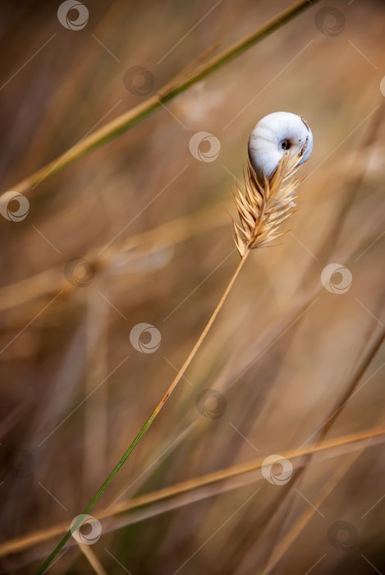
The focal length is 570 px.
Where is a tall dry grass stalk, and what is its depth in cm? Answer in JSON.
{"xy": [249, 235], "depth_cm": 11.3}
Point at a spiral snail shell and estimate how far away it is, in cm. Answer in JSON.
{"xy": [278, 141], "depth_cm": 11.9}
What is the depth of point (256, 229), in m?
0.112
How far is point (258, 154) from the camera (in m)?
0.118
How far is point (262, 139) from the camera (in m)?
0.118
